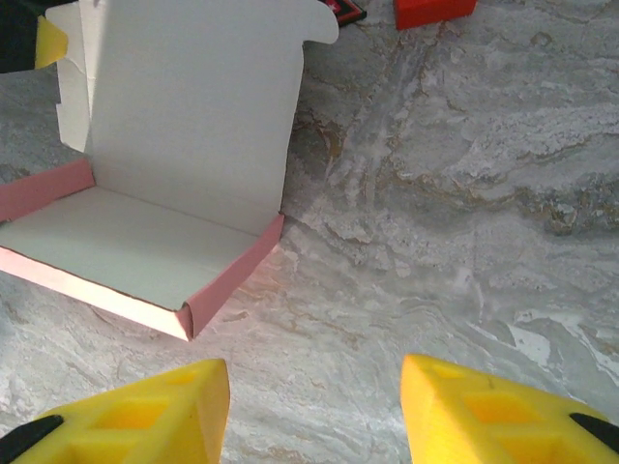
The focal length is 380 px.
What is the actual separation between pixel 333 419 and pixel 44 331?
0.964ft

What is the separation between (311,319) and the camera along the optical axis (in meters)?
0.32

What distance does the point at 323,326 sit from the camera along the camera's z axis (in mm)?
315

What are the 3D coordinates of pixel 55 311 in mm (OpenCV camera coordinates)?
(-251, 78, 368)

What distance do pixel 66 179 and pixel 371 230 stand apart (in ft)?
0.87

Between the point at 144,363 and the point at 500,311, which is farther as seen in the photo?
the point at 144,363

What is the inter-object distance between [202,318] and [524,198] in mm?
250

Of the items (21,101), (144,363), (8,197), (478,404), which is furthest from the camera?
(21,101)

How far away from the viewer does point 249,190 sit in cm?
31.9

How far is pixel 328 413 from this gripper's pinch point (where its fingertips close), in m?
0.25

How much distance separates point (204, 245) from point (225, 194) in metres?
0.05

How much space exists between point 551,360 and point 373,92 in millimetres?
251

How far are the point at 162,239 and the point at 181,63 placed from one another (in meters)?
0.14

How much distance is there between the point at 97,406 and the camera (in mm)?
68

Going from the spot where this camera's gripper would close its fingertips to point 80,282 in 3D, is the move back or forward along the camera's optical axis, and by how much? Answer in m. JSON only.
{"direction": "forward", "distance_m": 0.128}

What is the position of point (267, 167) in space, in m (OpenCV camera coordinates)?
(-0.035, -0.052, 0.307)

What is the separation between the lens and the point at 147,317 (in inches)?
8.41

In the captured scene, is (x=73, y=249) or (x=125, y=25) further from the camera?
(x=125, y=25)

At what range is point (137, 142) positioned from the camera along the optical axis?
33.2cm

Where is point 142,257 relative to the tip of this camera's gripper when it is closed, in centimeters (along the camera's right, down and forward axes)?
(-11.6, -1.8, 16.5)

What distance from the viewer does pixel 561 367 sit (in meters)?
0.28

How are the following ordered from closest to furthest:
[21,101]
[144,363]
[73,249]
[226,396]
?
1. [226,396]
2. [73,249]
3. [144,363]
4. [21,101]

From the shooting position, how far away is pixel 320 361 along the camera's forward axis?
31.5 cm

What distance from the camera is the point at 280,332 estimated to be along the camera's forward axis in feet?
1.06

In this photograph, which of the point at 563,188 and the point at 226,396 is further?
the point at 563,188

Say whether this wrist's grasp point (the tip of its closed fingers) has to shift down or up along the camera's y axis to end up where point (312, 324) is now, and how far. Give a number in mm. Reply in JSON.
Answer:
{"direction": "down", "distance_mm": 42}

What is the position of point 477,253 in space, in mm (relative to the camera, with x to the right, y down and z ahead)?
(130, 17, 294)
